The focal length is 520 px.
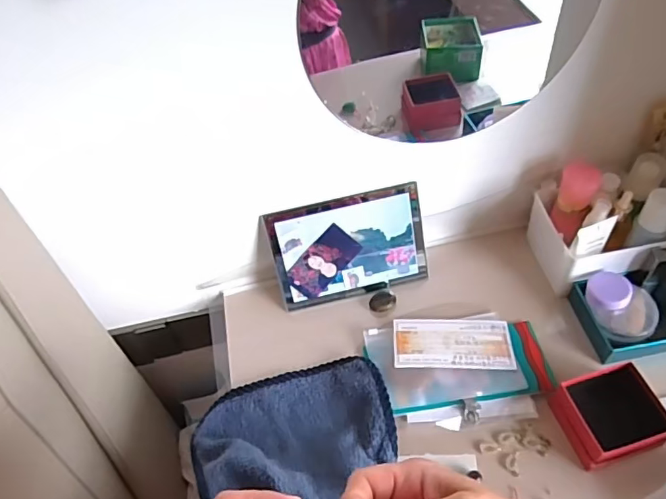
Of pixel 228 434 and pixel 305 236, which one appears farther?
pixel 305 236

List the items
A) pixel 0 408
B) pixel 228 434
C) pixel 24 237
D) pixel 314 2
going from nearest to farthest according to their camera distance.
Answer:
pixel 0 408, pixel 24 237, pixel 228 434, pixel 314 2

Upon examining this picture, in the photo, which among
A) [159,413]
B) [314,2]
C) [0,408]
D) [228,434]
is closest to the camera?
[0,408]

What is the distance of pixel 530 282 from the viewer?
2.366ft

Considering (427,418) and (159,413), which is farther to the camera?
(159,413)

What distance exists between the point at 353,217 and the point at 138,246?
0.963ft

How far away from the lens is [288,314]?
0.706m

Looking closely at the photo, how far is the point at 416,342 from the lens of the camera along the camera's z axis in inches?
24.70

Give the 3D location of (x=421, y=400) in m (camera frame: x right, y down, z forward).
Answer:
(0.099, 0.169, 0.583)

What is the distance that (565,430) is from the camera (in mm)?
552

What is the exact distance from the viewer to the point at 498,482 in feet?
1.773

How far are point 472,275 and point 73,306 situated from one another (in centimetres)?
53.4

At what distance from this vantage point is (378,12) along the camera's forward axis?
2263mm

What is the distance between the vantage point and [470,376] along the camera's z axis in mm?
596

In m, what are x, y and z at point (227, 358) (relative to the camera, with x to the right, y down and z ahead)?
(-0.133, 0.138, 0.666)

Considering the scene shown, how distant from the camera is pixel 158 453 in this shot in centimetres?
80.7

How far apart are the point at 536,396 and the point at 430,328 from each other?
0.465ft

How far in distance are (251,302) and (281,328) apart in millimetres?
59

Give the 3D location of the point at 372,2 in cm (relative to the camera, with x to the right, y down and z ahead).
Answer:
(17.4, -107.8, 226.4)

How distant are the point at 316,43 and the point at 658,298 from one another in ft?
2.585

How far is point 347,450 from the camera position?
0.557m

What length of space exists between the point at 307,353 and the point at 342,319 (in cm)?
6.4

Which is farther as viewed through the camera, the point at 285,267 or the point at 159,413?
the point at 159,413
